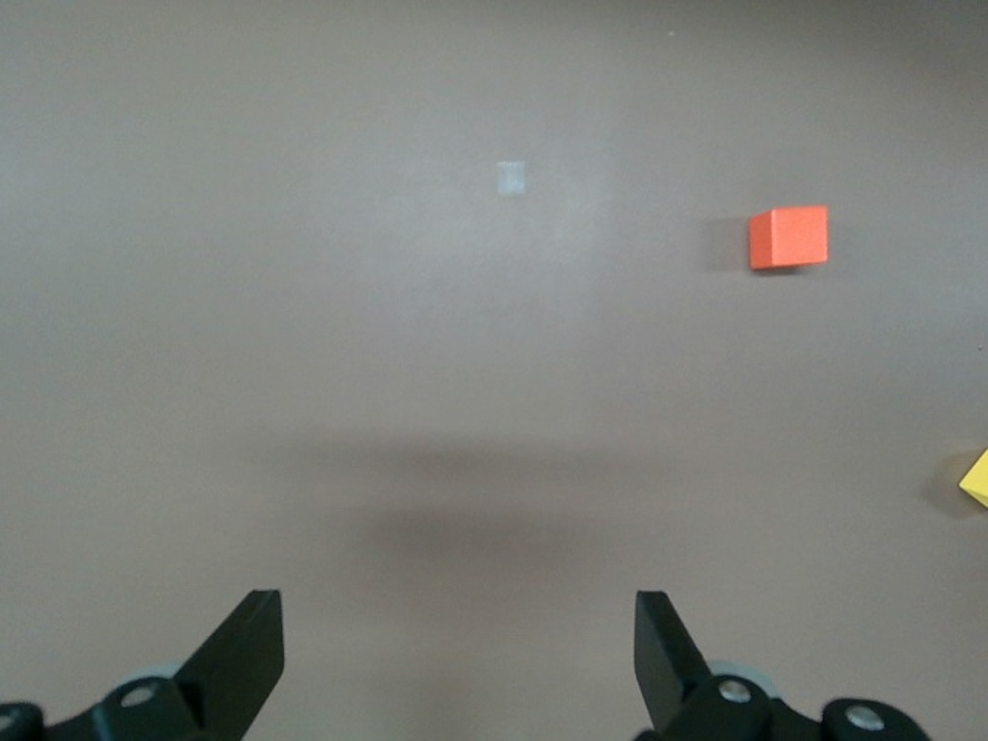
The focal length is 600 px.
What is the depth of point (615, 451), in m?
0.59
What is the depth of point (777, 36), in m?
0.55
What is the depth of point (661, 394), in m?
0.58
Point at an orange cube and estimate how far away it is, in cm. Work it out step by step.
Position in the image: (788, 238)
Opposite edges: (785, 207), (790, 265)
Apparent size = √((790 - 785)² + (265 - 207)²) = 58 px
True size ≈ 5.1 cm
Depth = focal length × true size / apparent size = 600 × 5.1 / 58 = 52.8 cm
